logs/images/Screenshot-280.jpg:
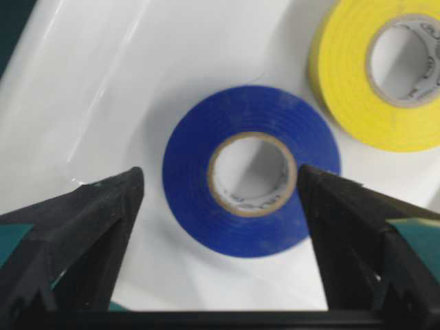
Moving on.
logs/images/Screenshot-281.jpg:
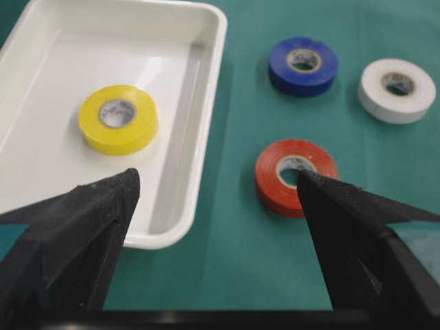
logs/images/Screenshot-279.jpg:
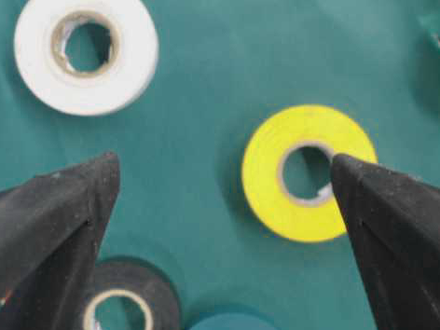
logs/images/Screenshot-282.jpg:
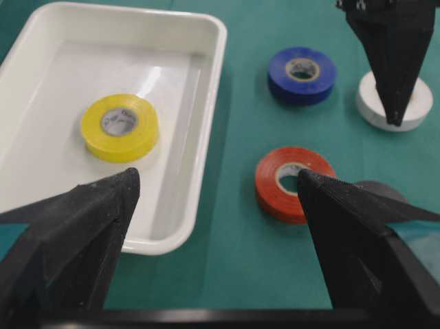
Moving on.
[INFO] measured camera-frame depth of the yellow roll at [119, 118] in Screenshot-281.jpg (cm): 43.9
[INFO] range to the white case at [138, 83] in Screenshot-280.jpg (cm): 19.7
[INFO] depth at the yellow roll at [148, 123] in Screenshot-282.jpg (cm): 42.7
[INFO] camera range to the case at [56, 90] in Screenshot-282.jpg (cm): 48.5
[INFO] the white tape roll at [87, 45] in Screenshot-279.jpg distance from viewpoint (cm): 33.9
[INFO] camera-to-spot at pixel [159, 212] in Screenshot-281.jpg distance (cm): 39.1
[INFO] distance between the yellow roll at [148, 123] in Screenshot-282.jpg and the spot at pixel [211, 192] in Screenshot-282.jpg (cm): 9.2
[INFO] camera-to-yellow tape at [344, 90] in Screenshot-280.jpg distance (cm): 17.6
